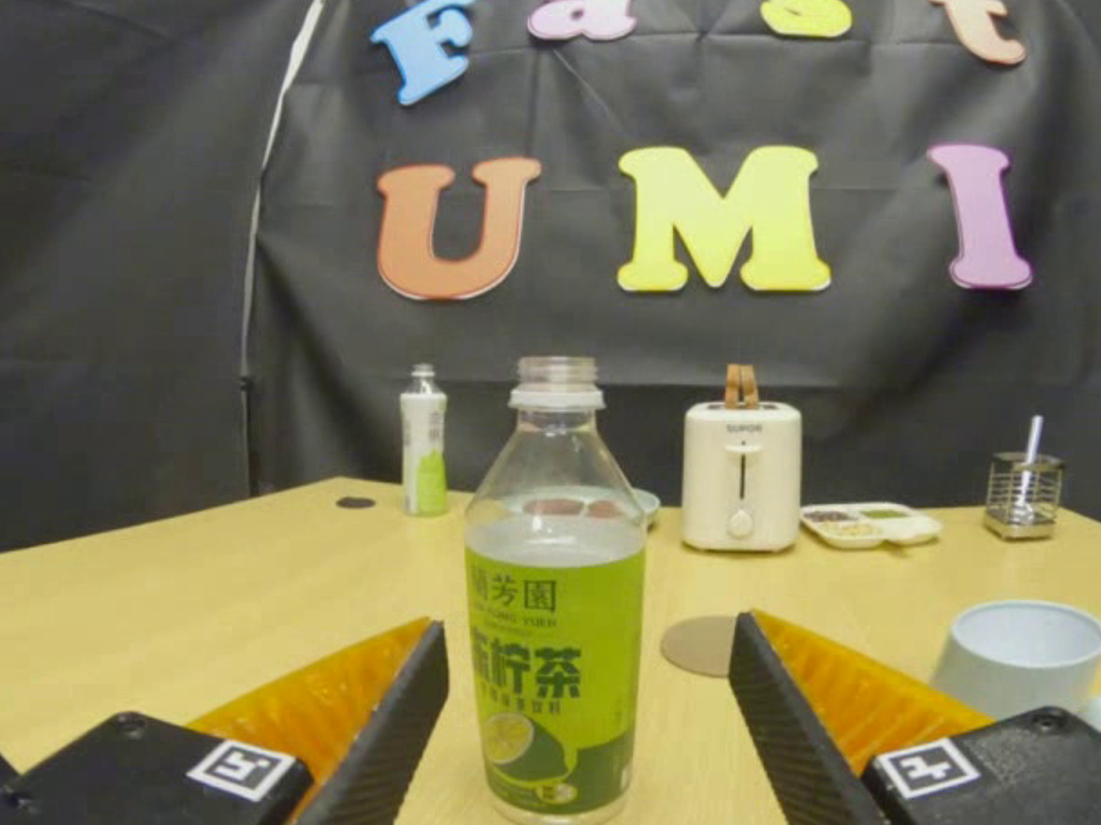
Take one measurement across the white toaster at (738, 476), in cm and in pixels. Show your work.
Actual size: about 11.7 cm
Edges: (682, 476), (798, 476)
Size in pixels = 798 - 682 = 116 px
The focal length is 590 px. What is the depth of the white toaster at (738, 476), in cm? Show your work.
Distance from the camera = focal length * actual size / size in pixels = 590 * 11.7 / 116 = 59.5 cm
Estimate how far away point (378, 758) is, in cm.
8.2
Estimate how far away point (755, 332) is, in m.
0.854
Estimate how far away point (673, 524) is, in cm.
66.9
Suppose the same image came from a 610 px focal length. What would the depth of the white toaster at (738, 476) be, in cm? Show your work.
Distance from the camera = focal length * actual size / size in pixels = 610 * 11.7 / 116 = 61.5 cm
